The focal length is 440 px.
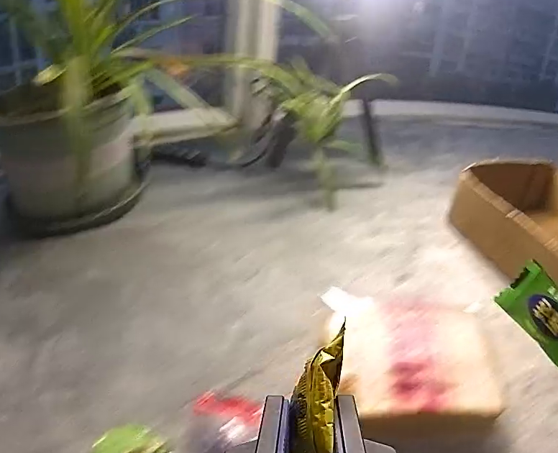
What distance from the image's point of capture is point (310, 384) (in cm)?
11.1

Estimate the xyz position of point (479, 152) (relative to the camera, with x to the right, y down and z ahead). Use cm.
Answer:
(29.3, -11.7, 60.4)

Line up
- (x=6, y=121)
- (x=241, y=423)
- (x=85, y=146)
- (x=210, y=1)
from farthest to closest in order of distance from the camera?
1. (x=210, y=1)
2. (x=6, y=121)
3. (x=85, y=146)
4. (x=241, y=423)

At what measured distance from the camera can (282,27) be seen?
0.535 metres

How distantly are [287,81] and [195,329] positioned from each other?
246mm

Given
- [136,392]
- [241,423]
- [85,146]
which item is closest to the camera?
[241,423]

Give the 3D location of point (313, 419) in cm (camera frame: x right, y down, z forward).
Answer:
(0.9, 4.9, 10.5)

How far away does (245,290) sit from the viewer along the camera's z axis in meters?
0.326

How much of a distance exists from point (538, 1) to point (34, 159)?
2.770 feet

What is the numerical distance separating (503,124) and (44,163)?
0.756 m

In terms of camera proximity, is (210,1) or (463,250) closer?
(463,250)

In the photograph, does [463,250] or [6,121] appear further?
[463,250]

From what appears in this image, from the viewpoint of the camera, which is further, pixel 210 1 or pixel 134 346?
pixel 210 1

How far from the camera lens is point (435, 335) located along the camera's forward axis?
245 millimetres

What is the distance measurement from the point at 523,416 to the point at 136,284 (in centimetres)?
29.3

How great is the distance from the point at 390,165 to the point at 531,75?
0.497 m

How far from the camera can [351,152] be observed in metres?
0.546

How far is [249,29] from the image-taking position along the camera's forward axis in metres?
0.507

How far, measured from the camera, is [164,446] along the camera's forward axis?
0.201m

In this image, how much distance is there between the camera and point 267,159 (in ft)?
1.631

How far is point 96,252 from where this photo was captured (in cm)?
35.3

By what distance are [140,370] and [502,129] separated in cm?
72.5

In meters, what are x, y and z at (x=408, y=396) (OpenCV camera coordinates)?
(0.068, 0.089, 0.214)
